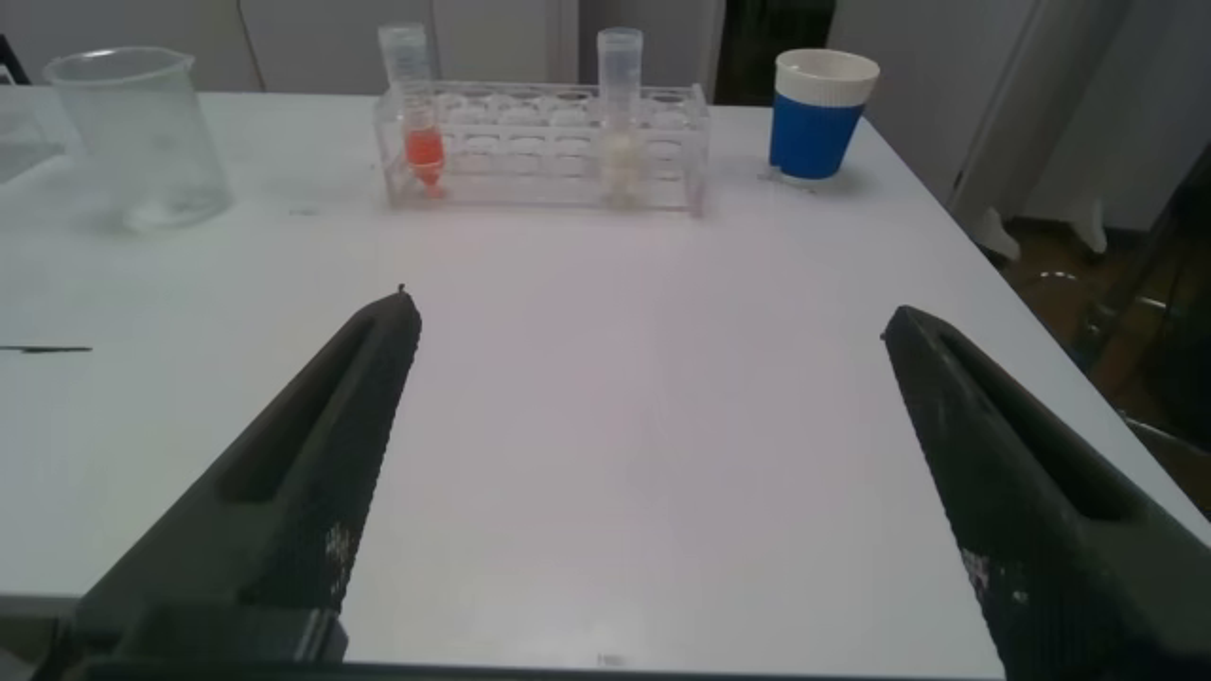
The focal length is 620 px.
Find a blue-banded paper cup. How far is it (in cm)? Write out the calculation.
Location: (825, 78)
Endpoints: (819, 178), (828, 50)
Span in pixels = √((828 − 819)² + (178 − 50)²) = 128 px
Actual span ≈ 10.3 cm
Depth = focal length × actual span ÷ span in pixels = 620 × 10.3 ÷ 128 = 49.9 cm
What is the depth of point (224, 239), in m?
0.427
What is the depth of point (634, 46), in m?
0.416
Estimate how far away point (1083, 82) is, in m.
1.568
